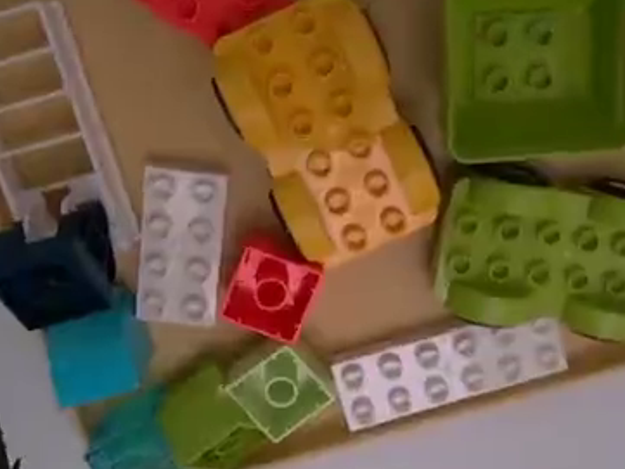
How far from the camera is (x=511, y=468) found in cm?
31.5

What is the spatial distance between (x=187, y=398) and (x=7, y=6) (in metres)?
0.166

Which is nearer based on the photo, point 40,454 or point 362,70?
point 362,70

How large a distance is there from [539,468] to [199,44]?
24.1 cm

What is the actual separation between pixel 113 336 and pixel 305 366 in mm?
75

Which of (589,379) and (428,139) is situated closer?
(428,139)

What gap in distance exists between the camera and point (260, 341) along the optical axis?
28.7 cm

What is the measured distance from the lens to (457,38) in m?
0.233

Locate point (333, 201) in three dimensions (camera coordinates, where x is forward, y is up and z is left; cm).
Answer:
(25.1, 1.2, -0.8)

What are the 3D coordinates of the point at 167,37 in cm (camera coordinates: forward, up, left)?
(25.4, 7.5, 5.5)

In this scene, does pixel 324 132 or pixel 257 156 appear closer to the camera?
pixel 324 132

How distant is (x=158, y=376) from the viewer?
0.293 meters

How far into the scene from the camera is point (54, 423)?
0.989 feet

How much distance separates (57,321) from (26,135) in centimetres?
7.2

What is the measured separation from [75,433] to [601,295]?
9.08 inches

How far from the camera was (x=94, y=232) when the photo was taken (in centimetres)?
24.3

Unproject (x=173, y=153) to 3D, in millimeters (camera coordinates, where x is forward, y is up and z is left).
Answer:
(265, 32, 54)

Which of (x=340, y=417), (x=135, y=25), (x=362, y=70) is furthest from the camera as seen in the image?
(x=340, y=417)

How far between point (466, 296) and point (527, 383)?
0.202 feet

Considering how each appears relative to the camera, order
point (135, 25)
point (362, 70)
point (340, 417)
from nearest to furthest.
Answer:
point (362, 70) → point (135, 25) → point (340, 417)

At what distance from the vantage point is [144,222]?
0.265 meters

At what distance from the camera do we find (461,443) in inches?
12.23

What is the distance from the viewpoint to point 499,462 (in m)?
0.314
